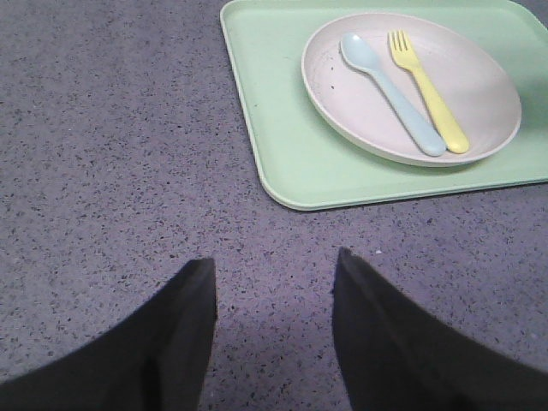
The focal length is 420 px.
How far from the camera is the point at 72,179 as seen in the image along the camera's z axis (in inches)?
12.06

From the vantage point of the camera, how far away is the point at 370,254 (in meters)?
0.301

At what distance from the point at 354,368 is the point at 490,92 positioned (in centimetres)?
37.6

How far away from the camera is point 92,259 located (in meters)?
0.273

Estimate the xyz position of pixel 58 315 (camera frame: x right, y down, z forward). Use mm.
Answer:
(-128, 76, 250)

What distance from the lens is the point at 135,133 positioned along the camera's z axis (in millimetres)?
339

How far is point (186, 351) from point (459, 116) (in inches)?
14.59

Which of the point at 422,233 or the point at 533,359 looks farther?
the point at 422,233

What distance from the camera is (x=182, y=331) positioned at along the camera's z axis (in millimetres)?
86

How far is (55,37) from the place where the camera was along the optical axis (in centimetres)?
39.4

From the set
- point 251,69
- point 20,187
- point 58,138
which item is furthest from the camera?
point 251,69

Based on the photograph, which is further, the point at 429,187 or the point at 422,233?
the point at 429,187

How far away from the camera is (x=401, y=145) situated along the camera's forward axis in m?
0.360

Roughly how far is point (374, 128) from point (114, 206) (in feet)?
0.730

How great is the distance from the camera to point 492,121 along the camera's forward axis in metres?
0.380

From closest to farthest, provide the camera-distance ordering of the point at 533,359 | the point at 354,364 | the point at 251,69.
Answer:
the point at 354,364 → the point at 533,359 → the point at 251,69

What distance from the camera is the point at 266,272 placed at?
0.928ft

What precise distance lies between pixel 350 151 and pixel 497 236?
130 millimetres

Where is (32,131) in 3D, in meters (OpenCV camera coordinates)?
(-0.187, -0.043, 0.327)

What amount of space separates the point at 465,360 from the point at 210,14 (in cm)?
44.5

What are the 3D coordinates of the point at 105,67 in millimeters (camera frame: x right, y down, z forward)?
(-151, -107, 379)

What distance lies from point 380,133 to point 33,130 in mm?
281

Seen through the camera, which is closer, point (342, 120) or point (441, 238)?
point (441, 238)
